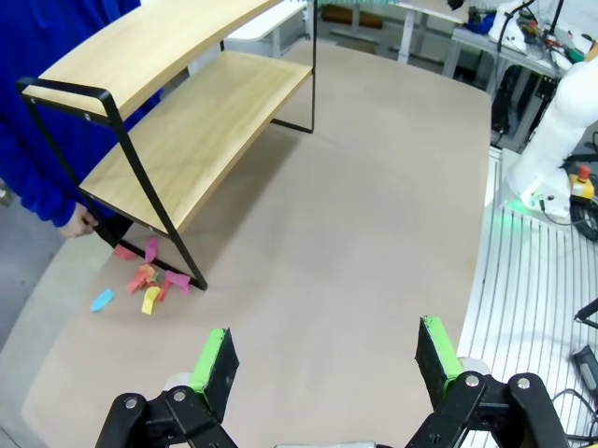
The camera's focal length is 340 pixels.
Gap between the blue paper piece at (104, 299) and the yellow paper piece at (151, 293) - 65 millimeters
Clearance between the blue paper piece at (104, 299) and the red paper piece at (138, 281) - 29 millimeters
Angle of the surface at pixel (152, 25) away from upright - 90°
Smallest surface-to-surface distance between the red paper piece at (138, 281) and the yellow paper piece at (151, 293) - 16 millimeters
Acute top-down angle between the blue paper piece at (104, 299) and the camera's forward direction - 39°
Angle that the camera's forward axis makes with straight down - 34°
